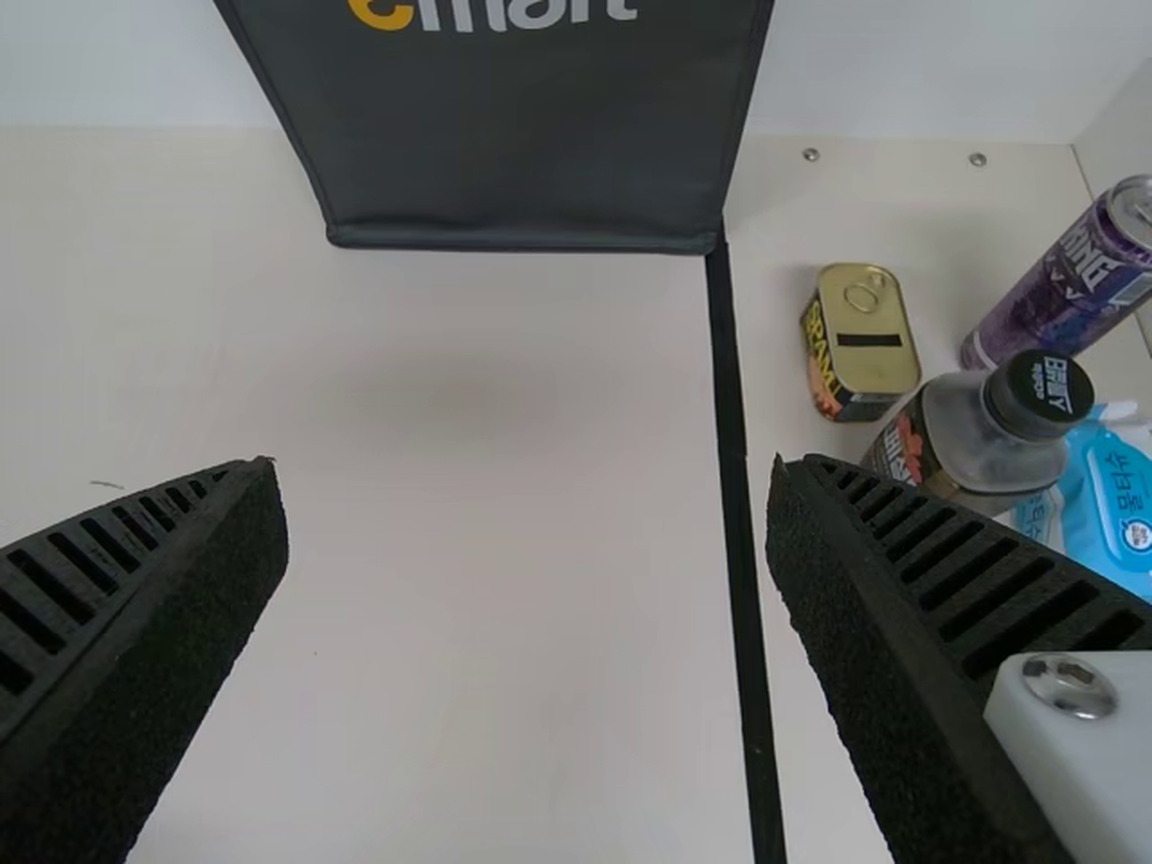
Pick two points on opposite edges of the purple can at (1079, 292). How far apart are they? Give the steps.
Real size ≈ 5.8 cm
Endpoints: (1042, 257), (1115, 327)
Apparent size = √((1115 − 1042)² + (327 − 257)²) = 101 px
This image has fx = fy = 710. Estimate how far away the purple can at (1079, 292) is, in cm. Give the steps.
Distance from the camera = focal length × real size / apparent size = 710 × 5.8 / 101 = 40.8 cm
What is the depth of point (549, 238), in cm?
52.8
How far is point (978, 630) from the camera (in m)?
0.073
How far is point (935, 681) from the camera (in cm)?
6.7
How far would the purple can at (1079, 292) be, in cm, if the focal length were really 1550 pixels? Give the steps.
Distance from the camera = focal length × real size / apparent size = 1550 × 5.8 / 101 = 89.0 cm
